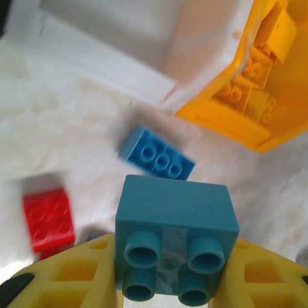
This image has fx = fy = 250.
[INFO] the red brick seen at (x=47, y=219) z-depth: 184 millimeters.
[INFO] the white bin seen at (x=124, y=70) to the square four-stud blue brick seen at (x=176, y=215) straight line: 129 millimeters.
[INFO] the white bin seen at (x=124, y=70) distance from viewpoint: 170 millimeters.
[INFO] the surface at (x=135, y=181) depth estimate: 76 millimeters.
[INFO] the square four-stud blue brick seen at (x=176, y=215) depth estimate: 66 millimeters.
